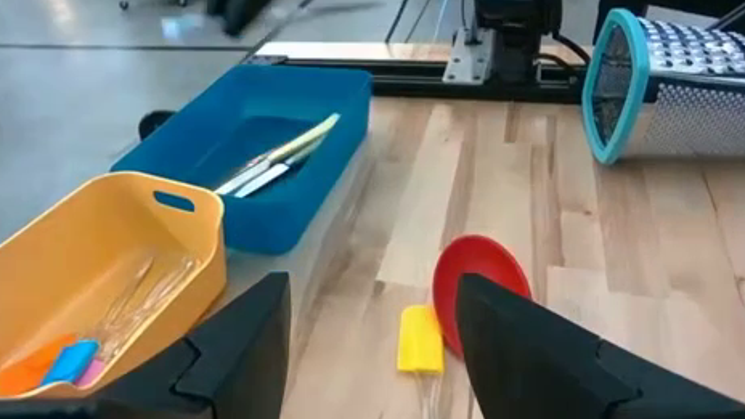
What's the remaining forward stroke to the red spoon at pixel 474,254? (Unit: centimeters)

24 cm

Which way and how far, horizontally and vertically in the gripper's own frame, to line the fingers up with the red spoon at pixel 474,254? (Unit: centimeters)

9 cm right and 10 cm down

